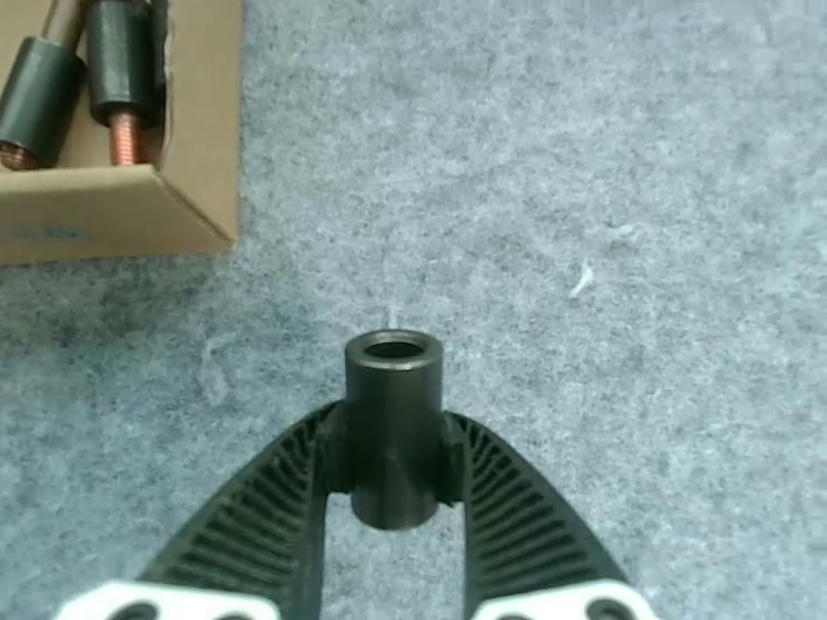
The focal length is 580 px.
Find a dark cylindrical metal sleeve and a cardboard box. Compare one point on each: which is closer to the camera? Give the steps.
Dark cylindrical metal sleeve: at (394, 367), depth ≈ 10.4 cm
Cardboard box: at (82, 209), depth ≈ 14.1 cm
Depths: 10.4 < 14.1
Closer to the camera: dark cylindrical metal sleeve
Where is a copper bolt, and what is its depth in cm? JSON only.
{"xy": [124, 123], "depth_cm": 17.3}
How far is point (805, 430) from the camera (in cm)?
16.5
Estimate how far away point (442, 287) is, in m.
0.174
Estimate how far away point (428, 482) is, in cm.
11.3
